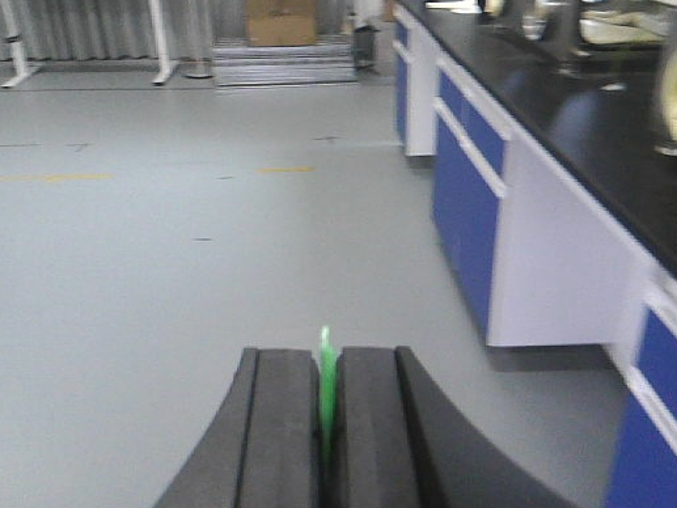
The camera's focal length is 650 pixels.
the depth at the surface at <580, 263>?
=> 1.62 m
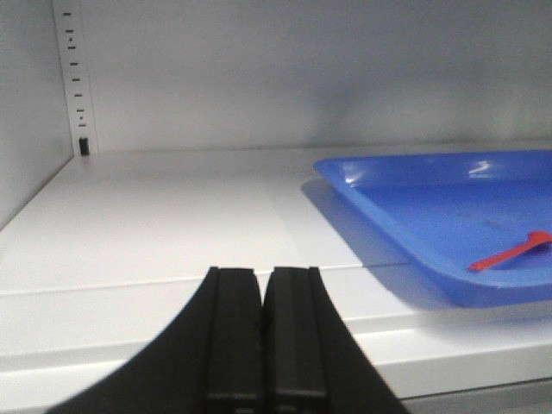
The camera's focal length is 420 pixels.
the depth at the surface at <34, 145>?
=> 0.44 m
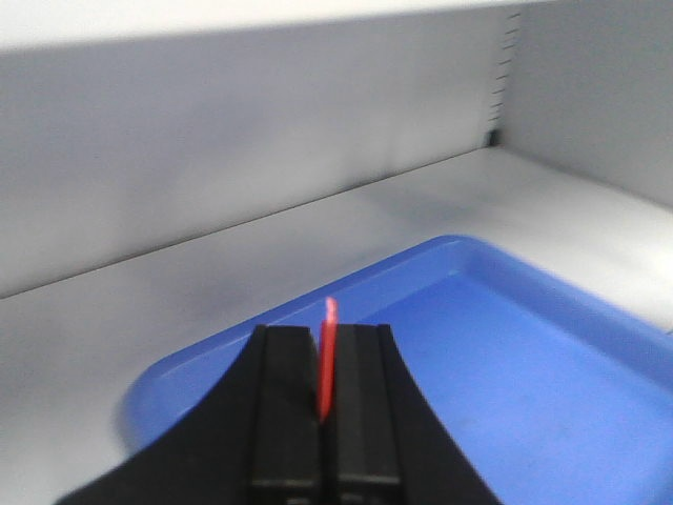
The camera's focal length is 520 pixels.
the depth at the surface at <389, 129>?
=> 0.65 m
